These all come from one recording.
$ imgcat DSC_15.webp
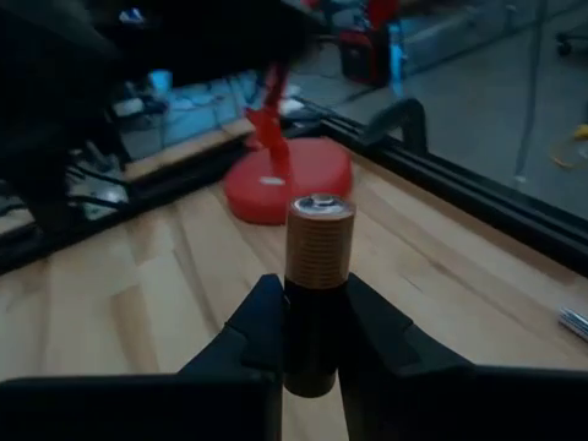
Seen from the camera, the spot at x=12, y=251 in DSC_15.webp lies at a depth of 44.6 centimeters.
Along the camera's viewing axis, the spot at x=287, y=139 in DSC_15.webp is 53.4 centimeters out.
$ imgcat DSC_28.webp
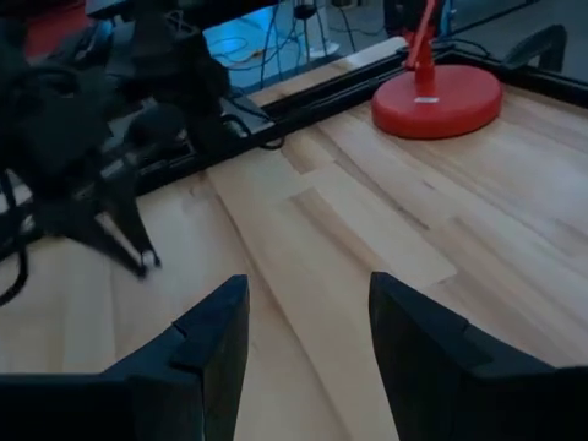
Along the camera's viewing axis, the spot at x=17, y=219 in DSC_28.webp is 25.0 centimeters out.
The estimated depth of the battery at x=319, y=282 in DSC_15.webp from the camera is 8.5 centimeters.
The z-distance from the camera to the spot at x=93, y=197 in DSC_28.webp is 26.5 centimeters.
